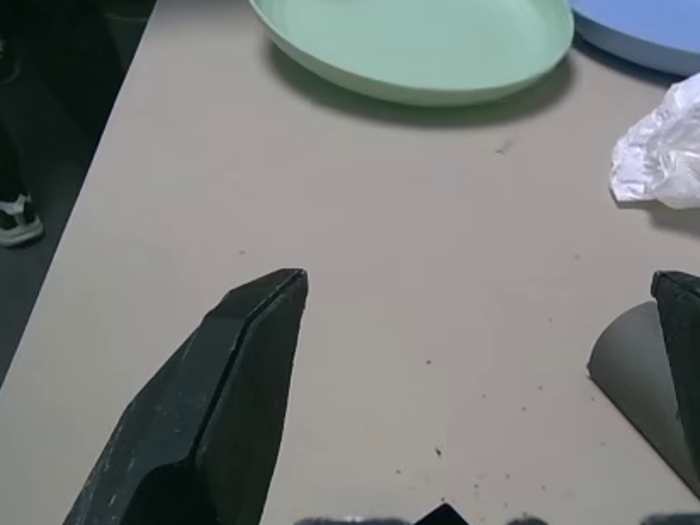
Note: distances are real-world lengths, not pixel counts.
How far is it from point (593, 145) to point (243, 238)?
18.1cm

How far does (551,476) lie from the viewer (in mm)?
184

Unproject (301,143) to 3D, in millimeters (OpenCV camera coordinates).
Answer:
(-21, -54, 303)

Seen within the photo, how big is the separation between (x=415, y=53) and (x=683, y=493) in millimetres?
281

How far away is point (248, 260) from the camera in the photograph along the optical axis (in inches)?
9.54

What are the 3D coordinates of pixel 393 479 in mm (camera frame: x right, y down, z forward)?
(12, 58, 182)

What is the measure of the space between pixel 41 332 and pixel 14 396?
0.024m

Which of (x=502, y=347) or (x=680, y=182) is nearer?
(x=502, y=347)

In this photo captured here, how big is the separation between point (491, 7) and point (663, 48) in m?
0.119

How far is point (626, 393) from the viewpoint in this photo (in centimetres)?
19.7

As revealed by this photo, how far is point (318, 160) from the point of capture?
293 mm

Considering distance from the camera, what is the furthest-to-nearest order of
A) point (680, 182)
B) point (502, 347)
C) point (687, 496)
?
point (680, 182)
point (502, 347)
point (687, 496)

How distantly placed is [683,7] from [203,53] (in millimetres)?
349

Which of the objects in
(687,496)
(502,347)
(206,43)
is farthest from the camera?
(206,43)

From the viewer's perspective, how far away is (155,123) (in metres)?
0.305

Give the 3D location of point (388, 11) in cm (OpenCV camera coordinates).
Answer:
(2.5, -16.2, 42.1)

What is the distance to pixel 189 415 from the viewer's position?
0.085 metres

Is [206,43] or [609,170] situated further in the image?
[206,43]

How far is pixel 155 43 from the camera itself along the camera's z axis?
14.42 inches

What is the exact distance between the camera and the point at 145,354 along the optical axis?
20.8 cm

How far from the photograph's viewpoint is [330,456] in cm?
18.6

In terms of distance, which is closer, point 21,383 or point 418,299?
point 21,383

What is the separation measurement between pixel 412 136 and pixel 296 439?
17.1 cm
